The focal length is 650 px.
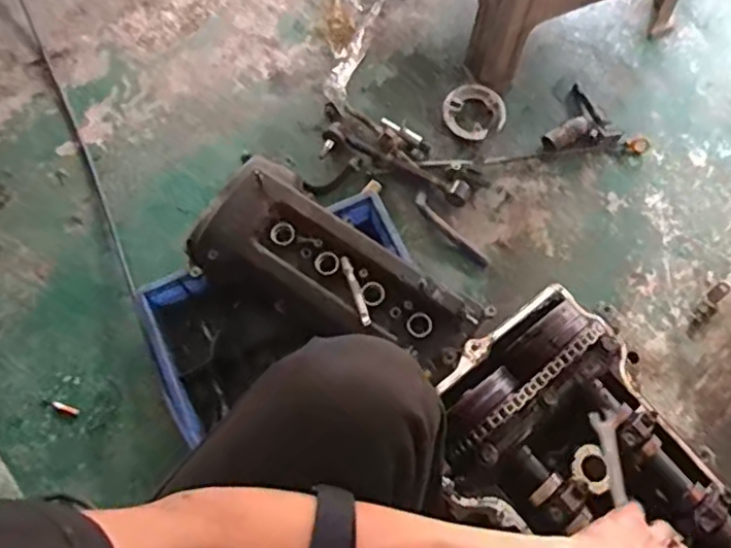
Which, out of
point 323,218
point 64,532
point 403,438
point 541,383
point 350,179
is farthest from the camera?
point 350,179

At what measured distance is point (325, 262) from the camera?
1041 mm

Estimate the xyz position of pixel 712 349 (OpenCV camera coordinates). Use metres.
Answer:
(0.628, 0.137, 1.141)

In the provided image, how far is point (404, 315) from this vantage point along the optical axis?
3.284ft

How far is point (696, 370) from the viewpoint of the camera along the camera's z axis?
1126 millimetres

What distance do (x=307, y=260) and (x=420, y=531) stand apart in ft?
2.348

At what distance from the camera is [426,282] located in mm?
983

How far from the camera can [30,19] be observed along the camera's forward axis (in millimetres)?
1374

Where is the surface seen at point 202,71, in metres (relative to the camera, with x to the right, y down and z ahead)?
(-0.335, -0.419, 1.353)

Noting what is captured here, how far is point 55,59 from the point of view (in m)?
1.349

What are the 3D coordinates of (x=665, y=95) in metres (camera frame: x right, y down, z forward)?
(0.625, -0.373, 1.318)

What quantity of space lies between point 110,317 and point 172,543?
861 millimetres

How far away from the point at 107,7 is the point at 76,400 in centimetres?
81.0

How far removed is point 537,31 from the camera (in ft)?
4.356

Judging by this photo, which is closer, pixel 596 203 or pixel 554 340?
pixel 554 340

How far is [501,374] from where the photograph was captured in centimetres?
54.3

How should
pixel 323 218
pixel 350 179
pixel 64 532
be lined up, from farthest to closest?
pixel 350 179 > pixel 323 218 > pixel 64 532

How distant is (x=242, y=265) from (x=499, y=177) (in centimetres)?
52.0

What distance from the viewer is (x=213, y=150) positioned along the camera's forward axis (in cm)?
125.8

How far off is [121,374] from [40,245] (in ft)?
0.987

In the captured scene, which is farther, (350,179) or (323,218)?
(350,179)

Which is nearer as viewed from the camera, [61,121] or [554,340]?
[554,340]

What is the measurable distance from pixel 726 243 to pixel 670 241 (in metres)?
0.104
